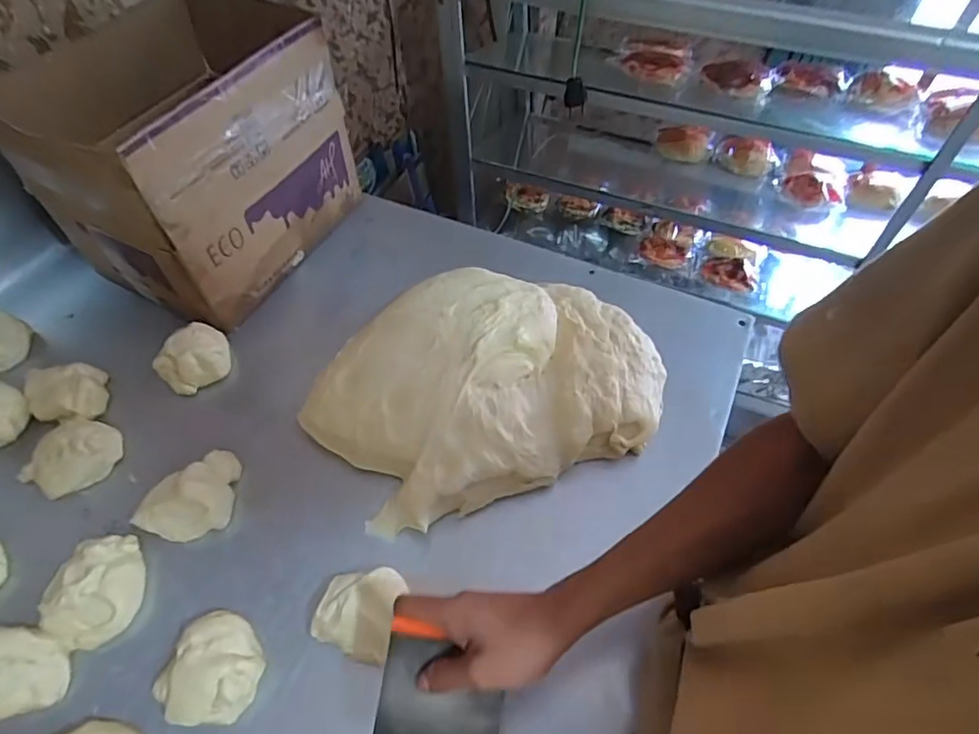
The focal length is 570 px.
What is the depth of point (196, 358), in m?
0.71
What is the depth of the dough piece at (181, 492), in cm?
62.7
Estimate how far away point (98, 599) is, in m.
0.55
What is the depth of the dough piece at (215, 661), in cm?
53.3
